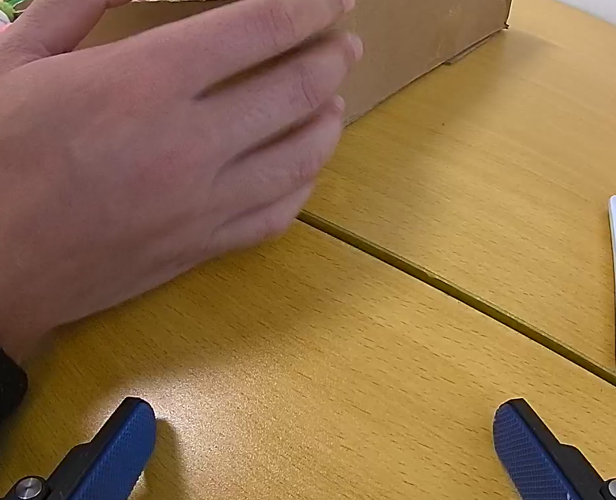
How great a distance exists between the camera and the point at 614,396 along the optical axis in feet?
0.331

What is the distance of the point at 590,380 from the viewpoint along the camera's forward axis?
0.348 feet

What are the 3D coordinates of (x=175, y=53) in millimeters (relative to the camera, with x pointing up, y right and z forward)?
(48, -32, 86)

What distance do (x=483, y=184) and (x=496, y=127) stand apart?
2.30 inches

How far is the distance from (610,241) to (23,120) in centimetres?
21.7

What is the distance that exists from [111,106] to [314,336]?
0.088 metres

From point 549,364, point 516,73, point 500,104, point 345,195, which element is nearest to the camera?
point 549,364

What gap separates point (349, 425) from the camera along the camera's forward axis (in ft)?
0.344

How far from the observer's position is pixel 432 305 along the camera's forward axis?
0.130 meters

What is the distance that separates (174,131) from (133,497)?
10.0 centimetres

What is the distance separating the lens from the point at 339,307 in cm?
13.1

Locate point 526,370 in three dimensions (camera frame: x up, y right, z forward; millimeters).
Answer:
(-38, 70, 111)

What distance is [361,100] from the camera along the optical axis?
19.5 cm

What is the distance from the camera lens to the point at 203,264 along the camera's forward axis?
0.478 ft

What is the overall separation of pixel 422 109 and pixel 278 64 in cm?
13.2

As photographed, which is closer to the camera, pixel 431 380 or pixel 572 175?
pixel 431 380

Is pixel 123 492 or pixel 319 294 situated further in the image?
pixel 319 294

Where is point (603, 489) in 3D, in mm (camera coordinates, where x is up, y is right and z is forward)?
(-48, 60, 55)

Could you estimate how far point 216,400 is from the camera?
111 mm

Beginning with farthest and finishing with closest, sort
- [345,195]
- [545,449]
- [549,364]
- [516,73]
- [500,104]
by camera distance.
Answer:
1. [516,73]
2. [500,104]
3. [345,195]
4. [549,364]
5. [545,449]

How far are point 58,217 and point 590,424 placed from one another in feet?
0.540

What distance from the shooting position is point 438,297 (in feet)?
0.434

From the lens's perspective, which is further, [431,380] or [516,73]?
[516,73]
